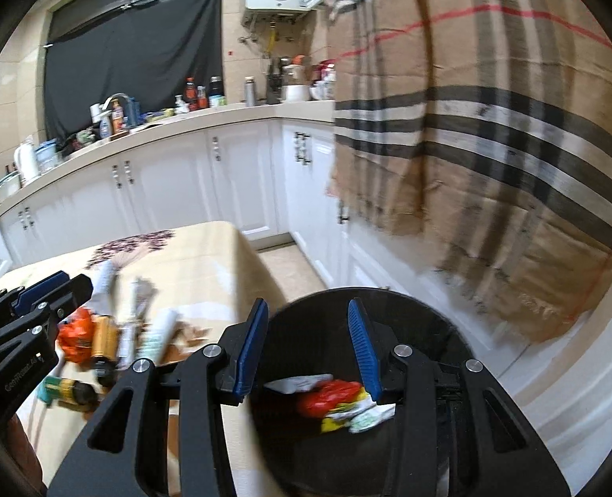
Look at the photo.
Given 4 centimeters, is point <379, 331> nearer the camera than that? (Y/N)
N.
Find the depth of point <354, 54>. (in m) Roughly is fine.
0.35 meters.
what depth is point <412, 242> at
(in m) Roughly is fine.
0.46 meters.
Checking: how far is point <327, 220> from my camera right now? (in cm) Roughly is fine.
83 centimeters.
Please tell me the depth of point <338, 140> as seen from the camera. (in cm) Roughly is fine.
53 centimeters.
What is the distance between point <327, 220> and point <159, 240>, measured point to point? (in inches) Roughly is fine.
23 inches.
